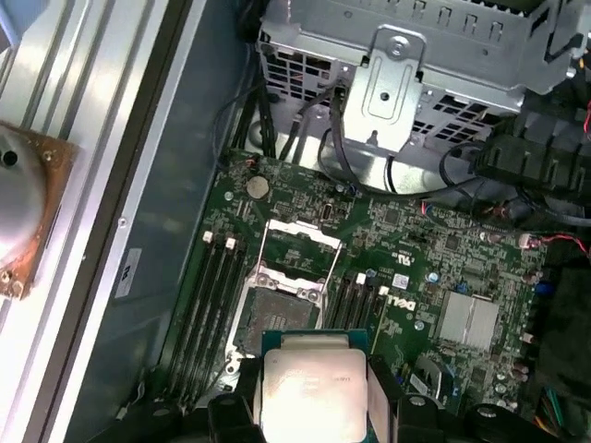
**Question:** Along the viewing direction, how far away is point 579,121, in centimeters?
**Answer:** Roughly 25.4 centimeters.

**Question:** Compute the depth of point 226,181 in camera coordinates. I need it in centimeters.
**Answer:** The camera is 33.4 centimeters from point 226,181.

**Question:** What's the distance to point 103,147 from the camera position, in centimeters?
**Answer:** Looks like 35.8 centimeters.

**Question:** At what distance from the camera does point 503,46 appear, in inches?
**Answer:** 10.0 inches.

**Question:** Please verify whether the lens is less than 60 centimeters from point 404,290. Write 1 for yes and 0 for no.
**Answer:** 1

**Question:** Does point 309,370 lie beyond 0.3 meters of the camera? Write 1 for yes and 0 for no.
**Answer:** 0

